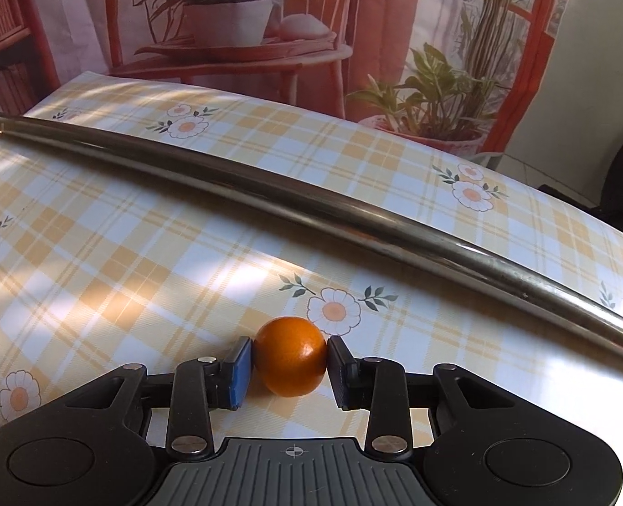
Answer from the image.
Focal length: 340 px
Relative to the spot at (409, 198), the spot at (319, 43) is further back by 0.26 meters.
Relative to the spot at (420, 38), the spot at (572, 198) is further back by 0.51 meters.
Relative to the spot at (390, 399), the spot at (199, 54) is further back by 0.41 meters.
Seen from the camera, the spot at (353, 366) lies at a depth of 0.11 meters.
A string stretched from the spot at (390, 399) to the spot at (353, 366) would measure 0.03 meters.
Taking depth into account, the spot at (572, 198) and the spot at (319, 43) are 1.16 meters apart.
